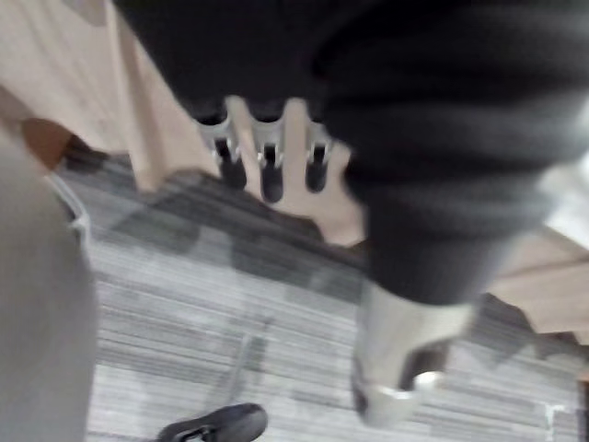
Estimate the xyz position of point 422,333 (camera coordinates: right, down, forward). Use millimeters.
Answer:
(31, 27, 72)

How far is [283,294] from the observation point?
24.47 inches

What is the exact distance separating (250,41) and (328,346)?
65.6 cm

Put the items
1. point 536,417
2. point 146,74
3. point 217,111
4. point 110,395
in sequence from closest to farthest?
point 217,111 < point 146,74 < point 110,395 < point 536,417

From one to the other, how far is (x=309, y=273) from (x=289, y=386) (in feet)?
0.790

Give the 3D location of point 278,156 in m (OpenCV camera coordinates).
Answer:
(-0.015, -0.044, 0.166)

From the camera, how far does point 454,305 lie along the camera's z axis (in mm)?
61

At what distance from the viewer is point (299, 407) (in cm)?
57.5

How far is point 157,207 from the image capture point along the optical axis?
0.567 m

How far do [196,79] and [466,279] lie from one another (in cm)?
8.4

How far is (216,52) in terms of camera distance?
0.064 metres

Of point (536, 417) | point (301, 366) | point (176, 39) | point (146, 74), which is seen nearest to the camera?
point (176, 39)

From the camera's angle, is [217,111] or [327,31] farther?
[217,111]

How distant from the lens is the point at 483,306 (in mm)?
859

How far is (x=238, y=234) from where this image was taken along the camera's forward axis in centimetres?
61.6

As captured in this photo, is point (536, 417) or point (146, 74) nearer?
point (146, 74)

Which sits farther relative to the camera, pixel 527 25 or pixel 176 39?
pixel 176 39

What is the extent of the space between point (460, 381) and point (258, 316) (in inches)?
23.21

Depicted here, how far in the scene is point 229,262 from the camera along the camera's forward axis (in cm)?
59.3

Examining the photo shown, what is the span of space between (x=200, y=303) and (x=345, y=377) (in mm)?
364

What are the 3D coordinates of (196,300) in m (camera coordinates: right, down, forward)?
(-0.211, 0.142, 0.551)

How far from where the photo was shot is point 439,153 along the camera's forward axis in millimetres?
47

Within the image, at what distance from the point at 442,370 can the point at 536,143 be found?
67 mm
